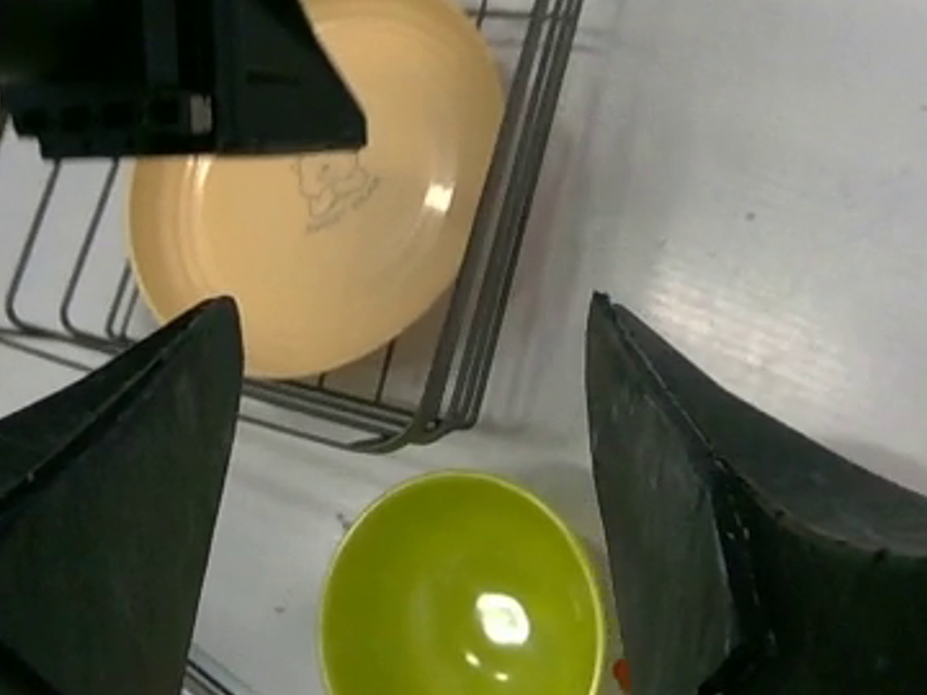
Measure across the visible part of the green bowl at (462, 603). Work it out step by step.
True size ≈ 10.6 cm
Opposite edges: (320, 638), (603, 638)
Size in the image = 603 - 320 = 283 px
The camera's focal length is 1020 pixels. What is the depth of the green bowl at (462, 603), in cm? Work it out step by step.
Depth = focal length × true size / size in the image = 1020 × 10.6 / 283 = 38.2 cm
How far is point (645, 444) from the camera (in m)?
0.101
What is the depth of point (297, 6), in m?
0.308
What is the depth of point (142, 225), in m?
0.488
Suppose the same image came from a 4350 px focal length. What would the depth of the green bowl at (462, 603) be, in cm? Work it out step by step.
Depth = focal length × true size / size in the image = 4350 × 10.6 / 283 = 162.9 cm
